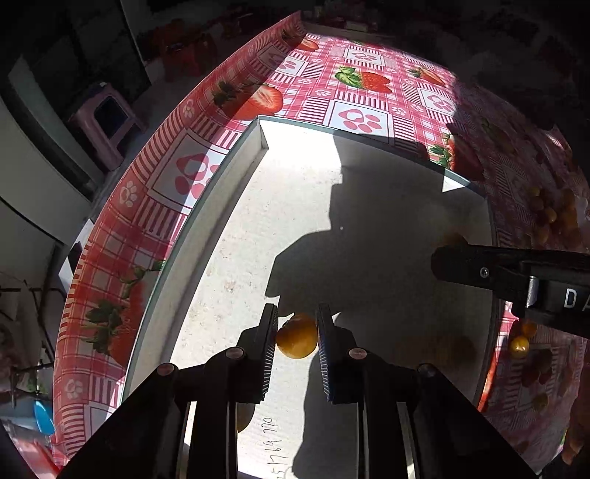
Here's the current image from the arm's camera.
### Distance between the white tray @ (207, 228) and the orange tomato @ (297, 335) please
(in inches) Just the number.
3.7

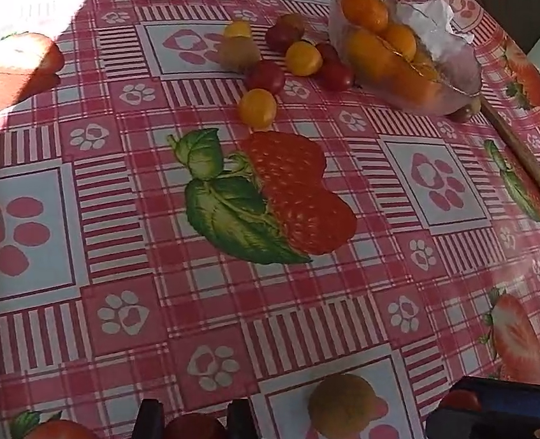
### Distance between the point at (110, 139) and the bench @ (320, 290) please
(in inches) Just the number.
4.8

